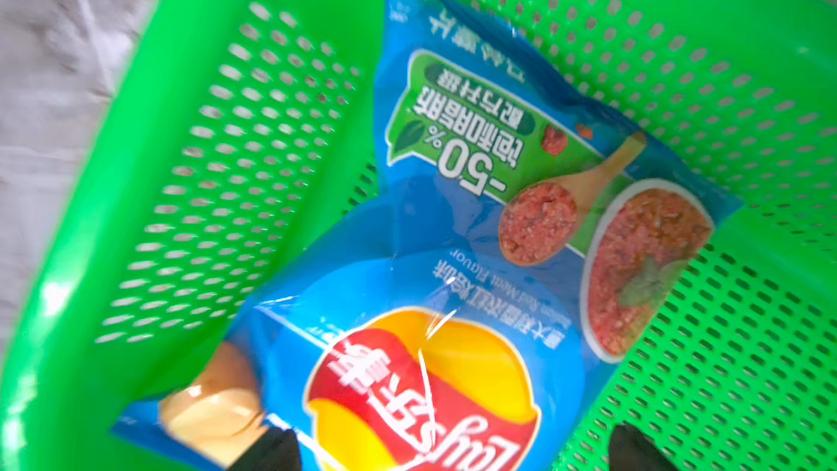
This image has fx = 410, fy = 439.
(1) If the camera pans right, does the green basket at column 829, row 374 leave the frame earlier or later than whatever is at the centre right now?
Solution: later
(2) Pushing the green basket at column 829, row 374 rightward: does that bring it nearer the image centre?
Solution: no
